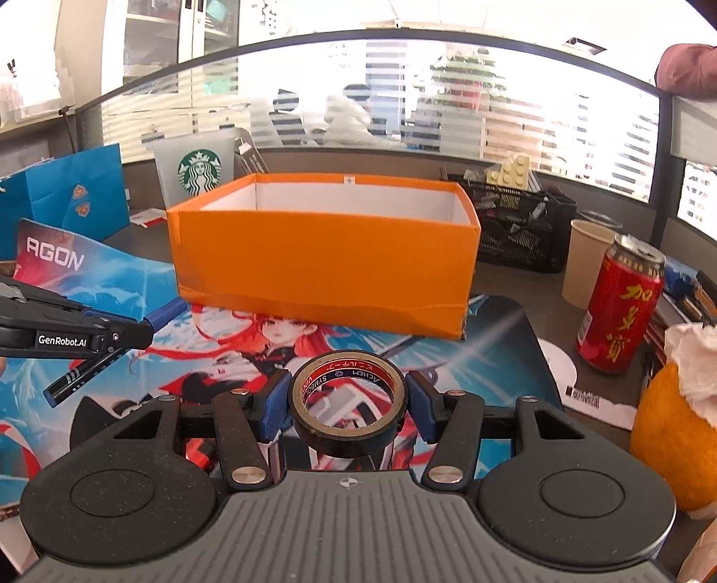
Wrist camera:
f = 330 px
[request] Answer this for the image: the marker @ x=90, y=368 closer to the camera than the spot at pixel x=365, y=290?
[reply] Yep.
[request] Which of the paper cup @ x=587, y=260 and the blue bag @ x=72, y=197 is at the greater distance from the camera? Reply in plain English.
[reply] Of the two, the paper cup @ x=587, y=260 and the blue bag @ x=72, y=197, the farther is the blue bag.
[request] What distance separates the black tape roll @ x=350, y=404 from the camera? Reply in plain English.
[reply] Relative to the camera, the black tape roll @ x=350, y=404 sits at a depth of 22.1 centimetres.
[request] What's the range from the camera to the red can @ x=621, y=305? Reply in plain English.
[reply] In camera coordinates, the red can @ x=621, y=305 has a depth of 20.3 centimetres.
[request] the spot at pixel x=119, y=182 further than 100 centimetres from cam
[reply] Nope.
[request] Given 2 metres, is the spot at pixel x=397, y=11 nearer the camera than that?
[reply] Nope.
